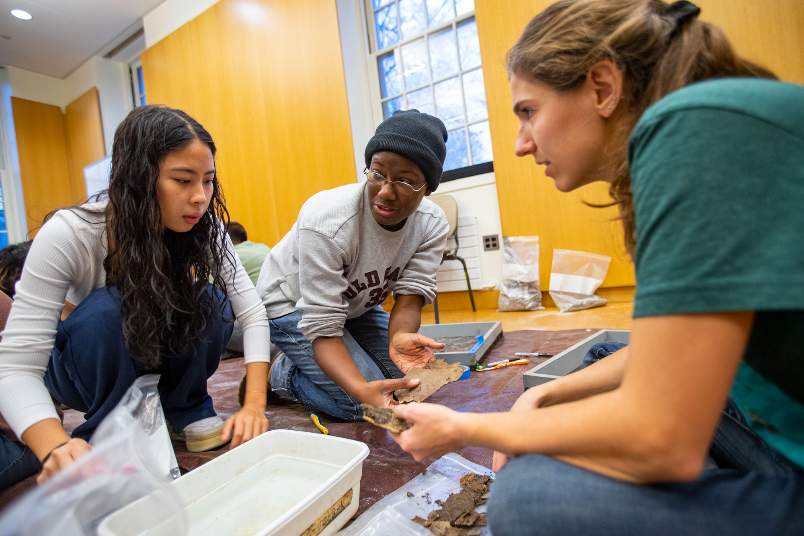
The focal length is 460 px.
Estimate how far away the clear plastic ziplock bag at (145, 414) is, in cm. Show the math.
Opposite edges: (159, 374), (160, 470)
Physical size: about 25.4 cm
Size in pixels = sqrt((160 - 159)^2 + (470 - 374)^2) = 96 px
Depth = focal length * physical size / size in pixels = 460 * 25.4 / 96 = 121.7 cm
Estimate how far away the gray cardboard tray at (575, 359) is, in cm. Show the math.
Opposite edges: (523, 387), (630, 330)
Physical size: about 44.1 cm
Size in pixels = sqrt((630 - 523)^2 + (387 - 330)^2) = 121 px
Depth = focal length * physical size / size in pixels = 460 * 44.1 / 121 = 167.7 cm
